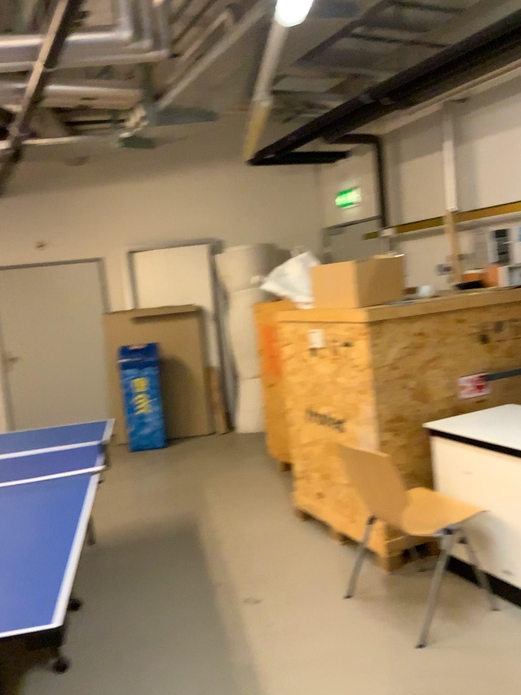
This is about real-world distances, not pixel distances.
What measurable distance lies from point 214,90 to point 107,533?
9.75 feet

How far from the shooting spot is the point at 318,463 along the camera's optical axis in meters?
3.53

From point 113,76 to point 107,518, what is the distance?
9.99 feet

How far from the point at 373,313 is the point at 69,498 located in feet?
5.64

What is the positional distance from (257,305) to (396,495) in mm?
1673

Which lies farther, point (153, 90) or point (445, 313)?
point (153, 90)

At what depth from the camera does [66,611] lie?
3.09 meters

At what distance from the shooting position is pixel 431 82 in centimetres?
411

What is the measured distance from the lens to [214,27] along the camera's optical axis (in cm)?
329

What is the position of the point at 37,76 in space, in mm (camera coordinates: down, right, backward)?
(-1720, -1413, -3912)

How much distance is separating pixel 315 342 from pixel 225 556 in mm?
1356

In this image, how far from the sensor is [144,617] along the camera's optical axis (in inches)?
119

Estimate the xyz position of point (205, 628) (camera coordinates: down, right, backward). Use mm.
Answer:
(1297, -253, -2871)

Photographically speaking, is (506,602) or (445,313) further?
(445,313)

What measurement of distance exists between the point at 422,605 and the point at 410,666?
45 cm

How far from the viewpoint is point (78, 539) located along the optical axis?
7.20ft

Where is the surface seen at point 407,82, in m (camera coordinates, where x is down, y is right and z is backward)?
(-1.82, 1.01, -4.22)

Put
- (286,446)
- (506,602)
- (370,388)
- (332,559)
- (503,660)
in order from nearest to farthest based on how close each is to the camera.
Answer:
1. (503,660)
2. (506,602)
3. (370,388)
4. (332,559)
5. (286,446)

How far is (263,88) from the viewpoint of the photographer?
358 centimetres

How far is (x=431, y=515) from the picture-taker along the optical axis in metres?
2.77

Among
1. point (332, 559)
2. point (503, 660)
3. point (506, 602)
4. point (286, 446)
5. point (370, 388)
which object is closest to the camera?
point (503, 660)

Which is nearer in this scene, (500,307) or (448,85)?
(500,307)

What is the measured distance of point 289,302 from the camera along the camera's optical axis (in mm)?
3702
